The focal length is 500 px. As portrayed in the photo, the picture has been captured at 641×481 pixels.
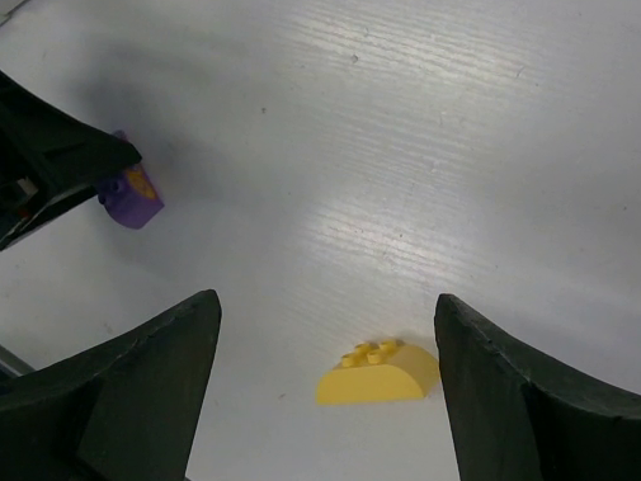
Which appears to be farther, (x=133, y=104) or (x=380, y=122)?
(x=133, y=104)

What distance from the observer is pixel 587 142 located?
0.211 m

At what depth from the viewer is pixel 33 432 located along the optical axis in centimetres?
6.4

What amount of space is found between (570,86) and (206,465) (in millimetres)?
338

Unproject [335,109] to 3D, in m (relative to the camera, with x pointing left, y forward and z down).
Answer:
(-0.008, 0.267, -0.070)

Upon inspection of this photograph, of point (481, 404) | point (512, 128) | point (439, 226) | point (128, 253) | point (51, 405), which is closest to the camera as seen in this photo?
point (51, 405)

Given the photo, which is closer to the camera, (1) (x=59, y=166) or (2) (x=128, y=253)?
(1) (x=59, y=166)

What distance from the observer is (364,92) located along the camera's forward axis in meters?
0.258

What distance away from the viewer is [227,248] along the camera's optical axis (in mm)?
320

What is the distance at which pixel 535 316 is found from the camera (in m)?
0.234

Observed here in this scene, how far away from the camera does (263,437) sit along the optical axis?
13.12 inches

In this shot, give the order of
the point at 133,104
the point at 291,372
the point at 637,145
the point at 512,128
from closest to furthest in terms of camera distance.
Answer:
the point at 637,145
the point at 512,128
the point at 291,372
the point at 133,104

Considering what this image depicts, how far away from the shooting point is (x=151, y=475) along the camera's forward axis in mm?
101

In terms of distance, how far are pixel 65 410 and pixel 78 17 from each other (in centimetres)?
35.9

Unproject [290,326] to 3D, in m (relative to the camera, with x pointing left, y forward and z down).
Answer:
(0.018, 0.307, 0.053)

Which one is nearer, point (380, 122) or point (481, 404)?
point (481, 404)

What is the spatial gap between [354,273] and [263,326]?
7.6cm

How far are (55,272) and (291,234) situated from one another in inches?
9.34

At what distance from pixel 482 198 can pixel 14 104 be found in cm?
24.9

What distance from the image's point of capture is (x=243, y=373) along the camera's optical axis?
13.08 inches

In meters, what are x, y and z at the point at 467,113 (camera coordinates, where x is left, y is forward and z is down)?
(-0.070, 0.234, -0.060)

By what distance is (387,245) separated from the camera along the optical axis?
26.6 centimetres

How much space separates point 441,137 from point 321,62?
7.8 cm
